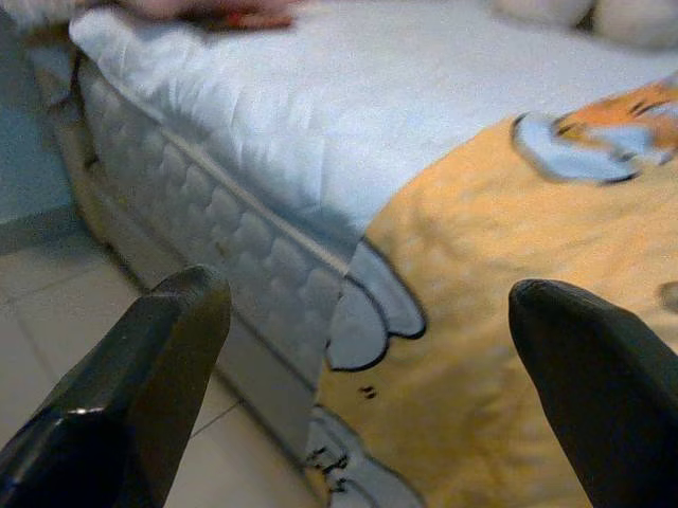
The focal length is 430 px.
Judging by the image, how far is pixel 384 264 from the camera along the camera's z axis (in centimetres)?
40.0

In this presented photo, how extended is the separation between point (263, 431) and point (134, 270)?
499 millimetres

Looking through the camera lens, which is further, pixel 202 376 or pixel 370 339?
pixel 370 339

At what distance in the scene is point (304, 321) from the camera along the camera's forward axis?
535mm

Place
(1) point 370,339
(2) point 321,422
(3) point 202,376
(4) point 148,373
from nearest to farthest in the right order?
(4) point 148,373, (3) point 202,376, (1) point 370,339, (2) point 321,422

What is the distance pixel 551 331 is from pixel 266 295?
0.525m

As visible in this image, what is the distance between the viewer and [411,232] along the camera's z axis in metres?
0.387

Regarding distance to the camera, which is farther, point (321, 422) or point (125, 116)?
point (125, 116)

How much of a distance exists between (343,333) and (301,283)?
0.099m

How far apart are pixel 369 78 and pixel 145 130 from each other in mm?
375

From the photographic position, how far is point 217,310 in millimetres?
94

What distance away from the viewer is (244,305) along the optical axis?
2.139 ft

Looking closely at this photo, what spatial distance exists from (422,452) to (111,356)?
0.387 m

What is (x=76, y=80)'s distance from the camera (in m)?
0.866

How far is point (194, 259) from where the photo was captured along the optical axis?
0.734m

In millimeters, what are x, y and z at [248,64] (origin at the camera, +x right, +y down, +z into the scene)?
(-138, -285, 661)

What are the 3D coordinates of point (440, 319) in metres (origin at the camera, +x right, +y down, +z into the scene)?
(0.085, 0.058, 0.359)

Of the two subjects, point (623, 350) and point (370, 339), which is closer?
point (623, 350)

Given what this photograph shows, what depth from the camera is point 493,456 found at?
336 mm

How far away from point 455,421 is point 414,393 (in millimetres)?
42

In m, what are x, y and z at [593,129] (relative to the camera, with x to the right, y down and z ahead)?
(0.307, -0.144, 0.515)

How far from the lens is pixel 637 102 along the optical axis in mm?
658

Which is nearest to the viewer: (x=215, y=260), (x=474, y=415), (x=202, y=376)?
(x=202, y=376)
